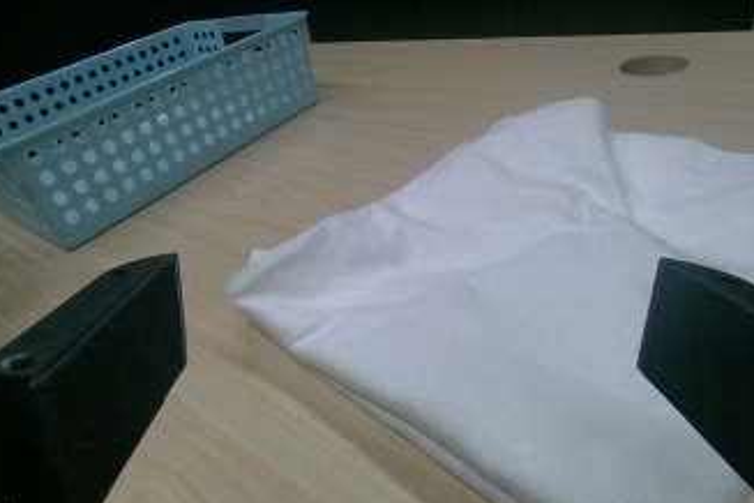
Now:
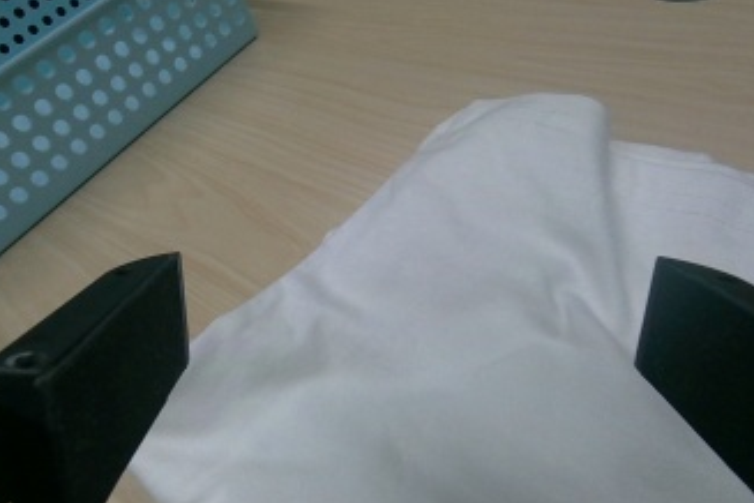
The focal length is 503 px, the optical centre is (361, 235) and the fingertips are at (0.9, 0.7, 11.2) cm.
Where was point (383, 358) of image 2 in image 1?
[451, 249]
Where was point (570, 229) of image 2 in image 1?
[586, 169]
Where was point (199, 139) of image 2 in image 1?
[276, 159]
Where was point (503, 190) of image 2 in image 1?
[536, 151]
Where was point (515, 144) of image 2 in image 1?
[542, 127]
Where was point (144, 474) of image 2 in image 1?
[268, 315]
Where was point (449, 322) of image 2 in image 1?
[501, 225]
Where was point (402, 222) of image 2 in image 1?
[461, 172]
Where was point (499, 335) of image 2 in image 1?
[539, 229]
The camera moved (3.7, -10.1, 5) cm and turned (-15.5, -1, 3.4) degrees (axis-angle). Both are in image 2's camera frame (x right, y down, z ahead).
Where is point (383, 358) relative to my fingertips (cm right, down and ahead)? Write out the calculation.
In image 1: (451, 249)
Lens distortion: small
Without the rotation = (451, 249) rotated by (15.5, 1, -3.4) degrees = (460, 104)
Parallax in y = 104 - 358 = -254 px
Pixels from centre = 104 - 235 = -131 px
Depth = (focal length * move down - pixels from centre * move ahead) / parallax = (503 * (-10.1) - (-131) * 5) / (-254) = (-5080.3 - (-655)) / (-254) = -4425.3 / (-254) = 17.4 cm
Right of the camera = (x - centre x) * depth / focal length = (383 - 361) * 17.4 / 503 = 0.8 cm
Down from the camera = (y - centre y) * depth / focal length = (358 - 235) * 17.4 / 503 = 4.3 cm
From the fingertips = (right, down, depth) - fingertips = (0.8, 4.3, 17.4) - (0.9, 0.7, 11.2) = (-0.1, 3.6, 6.2) cm
If I closed now, would that point be between the fingertips? no
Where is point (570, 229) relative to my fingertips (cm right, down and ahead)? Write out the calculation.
In image 1: (586, 169)
Lens distortion: small
Without the rotation = (586, 169) rotated by (15.5, 1, -3.4) degrees = (607, 5)
Parallax in y = 5 - 229 = -224 px
Pixels from centre = 5 - 235 = -230 px
Depth = (focal length * move down - pixels from centre * move ahead) / parallax = (503 * (-10.1) - (-230) * 5) / (-224) = (-5080.3 - (-1150)) / (-224) = -3930.3 / (-224) = 17.5 cm
Right of the camera = (x - centre x) * depth / focal length = (570 - 361) * 17.5 / 503 = 7.3 cm
Down from the camera = (y - centre y) * depth / focal length = (229 - 235) * 17.5 / 503 = -0.2 cm
From the fingertips = (right, down, depth) - fingertips = (7.3, -0.2, 17.5) - (0.9, 0.7, 11.2) = (6.4, -0.9, 6.3) cm
If I closed now, would that point be between the fingertips? no
